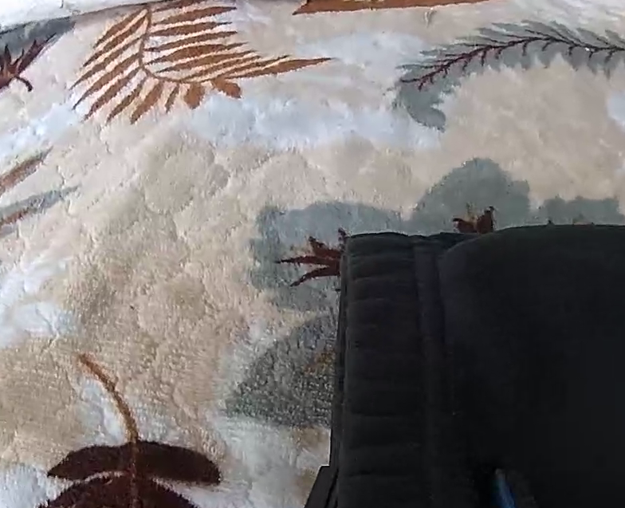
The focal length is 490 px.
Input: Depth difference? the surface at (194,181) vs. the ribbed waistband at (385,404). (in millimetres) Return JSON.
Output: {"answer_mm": 108}
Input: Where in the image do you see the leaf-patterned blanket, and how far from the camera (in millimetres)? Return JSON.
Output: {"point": [122, 277], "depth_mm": 188}
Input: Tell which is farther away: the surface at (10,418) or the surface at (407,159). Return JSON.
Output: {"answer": "surface at (407,159)"}
